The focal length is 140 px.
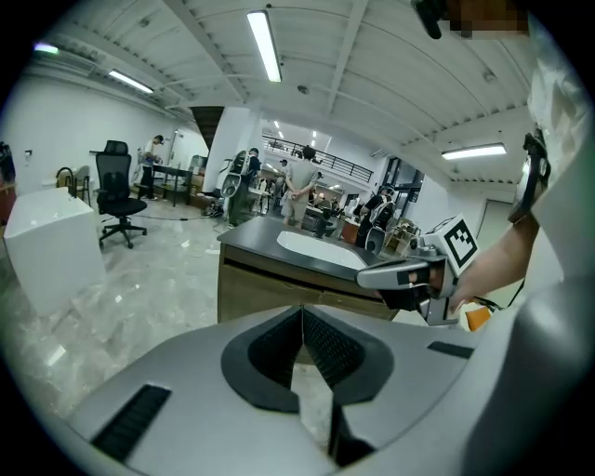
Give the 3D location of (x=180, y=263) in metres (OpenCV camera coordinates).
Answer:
(-1.256, 0.297, 1.200)

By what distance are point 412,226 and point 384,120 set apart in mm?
2971

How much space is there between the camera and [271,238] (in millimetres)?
567

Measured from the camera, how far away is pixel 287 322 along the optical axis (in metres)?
0.09

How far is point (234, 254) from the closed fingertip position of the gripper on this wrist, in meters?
0.39

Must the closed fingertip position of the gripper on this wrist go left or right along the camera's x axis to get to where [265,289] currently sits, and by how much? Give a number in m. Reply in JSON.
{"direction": "left", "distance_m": 0.132}

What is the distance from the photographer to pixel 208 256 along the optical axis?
58.95 inches

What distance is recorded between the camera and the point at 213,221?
2546 mm

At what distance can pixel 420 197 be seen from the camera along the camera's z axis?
150.23 inches

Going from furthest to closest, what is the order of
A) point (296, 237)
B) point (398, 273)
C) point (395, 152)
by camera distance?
point (395, 152), point (296, 237), point (398, 273)

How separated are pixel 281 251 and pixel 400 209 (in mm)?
6364

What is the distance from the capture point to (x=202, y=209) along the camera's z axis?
295.9 centimetres

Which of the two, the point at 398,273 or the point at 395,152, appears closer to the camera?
the point at 398,273

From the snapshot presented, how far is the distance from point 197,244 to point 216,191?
2.33 metres

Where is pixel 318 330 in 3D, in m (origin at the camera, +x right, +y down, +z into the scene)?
(0.013, 0.067, 0.087)

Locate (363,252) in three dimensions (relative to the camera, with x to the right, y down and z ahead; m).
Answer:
(0.382, 0.104, 0.813)

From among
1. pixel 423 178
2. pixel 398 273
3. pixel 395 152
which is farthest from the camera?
pixel 423 178

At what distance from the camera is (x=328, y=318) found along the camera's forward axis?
0.284 ft

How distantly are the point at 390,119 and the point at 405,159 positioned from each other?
1.17 metres

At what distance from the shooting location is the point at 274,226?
755 mm

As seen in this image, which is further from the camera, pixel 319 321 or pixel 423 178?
pixel 423 178

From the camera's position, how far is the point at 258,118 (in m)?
2.63

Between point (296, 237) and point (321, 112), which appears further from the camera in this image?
point (321, 112)

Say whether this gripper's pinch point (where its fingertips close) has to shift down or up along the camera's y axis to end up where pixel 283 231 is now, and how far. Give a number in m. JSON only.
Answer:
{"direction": "up", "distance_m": 0.076}

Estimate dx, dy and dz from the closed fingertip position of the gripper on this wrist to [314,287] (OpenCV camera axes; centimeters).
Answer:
(4.2, 13.2, 36.7)

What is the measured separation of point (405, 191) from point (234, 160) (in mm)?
6256

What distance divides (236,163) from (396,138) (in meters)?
3.37
